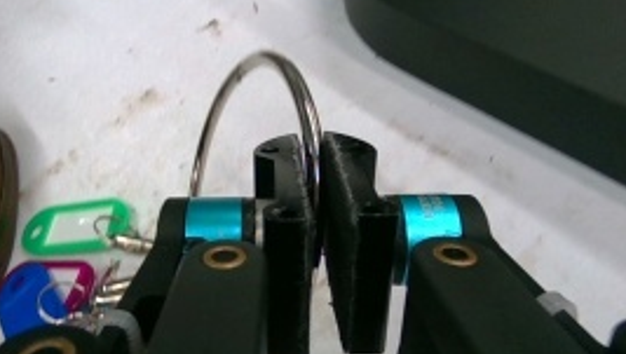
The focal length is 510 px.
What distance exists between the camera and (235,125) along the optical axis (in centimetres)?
20.7

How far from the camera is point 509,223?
0.16 meters

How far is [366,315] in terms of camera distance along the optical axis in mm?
90

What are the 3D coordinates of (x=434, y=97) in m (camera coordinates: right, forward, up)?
(0.045, 0.196, 0.029)

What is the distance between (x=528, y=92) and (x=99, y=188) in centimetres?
16.0

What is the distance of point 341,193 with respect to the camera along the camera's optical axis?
9.4 cm

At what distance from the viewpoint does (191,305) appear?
0.06 metres

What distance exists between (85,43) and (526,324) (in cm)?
26.6

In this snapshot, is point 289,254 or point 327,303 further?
point 327,303

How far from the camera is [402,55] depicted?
20.0 centimetres

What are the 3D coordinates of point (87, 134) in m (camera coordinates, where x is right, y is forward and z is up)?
(-0.101, 0.222, 0.019)

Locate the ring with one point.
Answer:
(207,120)

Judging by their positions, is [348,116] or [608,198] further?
[348,116]

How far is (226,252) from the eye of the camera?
0.249 ft

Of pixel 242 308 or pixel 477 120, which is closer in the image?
pixel 242 308

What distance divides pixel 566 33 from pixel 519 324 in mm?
172

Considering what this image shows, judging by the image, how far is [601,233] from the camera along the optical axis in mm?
154

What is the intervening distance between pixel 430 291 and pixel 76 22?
0.28 meters
